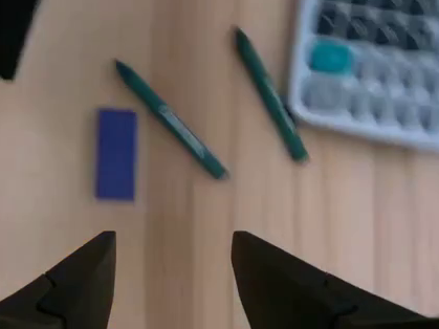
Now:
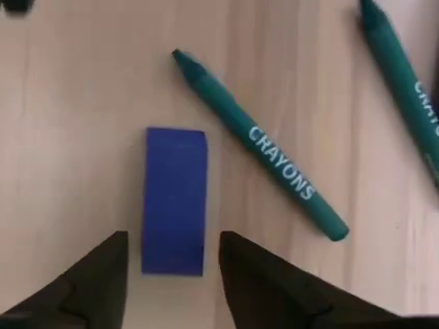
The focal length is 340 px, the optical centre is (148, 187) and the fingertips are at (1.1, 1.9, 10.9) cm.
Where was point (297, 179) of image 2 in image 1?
[192, 139]
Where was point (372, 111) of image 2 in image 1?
[244, 98]
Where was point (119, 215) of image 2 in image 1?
[80, 163]
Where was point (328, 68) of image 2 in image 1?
[215, 72]
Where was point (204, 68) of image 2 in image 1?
[134, 70]
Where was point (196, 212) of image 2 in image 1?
[129, 160]
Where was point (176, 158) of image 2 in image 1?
[117, 128]
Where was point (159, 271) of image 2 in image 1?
[107, 196]
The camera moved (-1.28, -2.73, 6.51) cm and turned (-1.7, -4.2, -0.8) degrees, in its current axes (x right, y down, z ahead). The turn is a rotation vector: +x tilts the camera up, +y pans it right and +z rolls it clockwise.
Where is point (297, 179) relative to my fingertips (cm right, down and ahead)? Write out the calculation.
Same point in image 1: (192, 139)
Lens distortion: small
With the camera's turn undone = (192, 139) rotated by (1.7, 4.2, 0.8) degrees = (219, 129)
Shift in x = 219 - 297 = -78 px
Pixels from centre = 219 - 148 = 71 px
Depth = (focal length * move right - pixels from centre * move ahead) / shift = (340 * (-1.28) - 71 * 6.51) / (-78) = (-435.2 - 462.21) / (-78) = -897.41 / (-78) = 11.5 cm
Right of the camera = (x - centre x) * depth / focal length = (297 - 148) * 11.5 / 340 = 5.0 cm
Down from the camera = (y - centre y) * depth / focal length = (179 - 187) * 11.5 / 340 = -0.3 cm
Offset = (right, down, depth) - fingertips = (5.0, -0.3, 11.5) - (1.1, 1.9, 10.9) = (3.9, -2.2, 0.6) cm
Between the fingers? maybe
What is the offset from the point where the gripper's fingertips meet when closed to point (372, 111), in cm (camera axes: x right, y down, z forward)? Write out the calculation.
Same point in image 1: (244, 98)
Lens distortion: small
With the camera's turn undone = (244, 98) rotated by (1.7, 4.2, 0.8) degrees = (274, 86)
Shift in x = 274 - 372 = -98 px
Pixels from centre = 274 - 148 = 126 px
Depth = (focal length * move right - pixels from centre * move ahead) / shift = (340 * (-1.28) - 126 * 6.51) / (-98) = (-435.2 - 820.26) / (-98) = -1255.46 / (-98) = 12.8 cm
Right of the camera = (x - centre x) * depth / focal length = (372 - 148) * 12.8 / 340 = 8.4 cm
Down from the camera = (y - centre y) * depth / focal length = (111 - 187) * 12.8 / 340 = -2.9 cm
Offset = (right, down, depth) - fingertips = (8.4, -2.9, 12.8) - (1.1, 1.9, 10.9) = (7.3, -4.8, 1.9) cm
Between the fingers? no
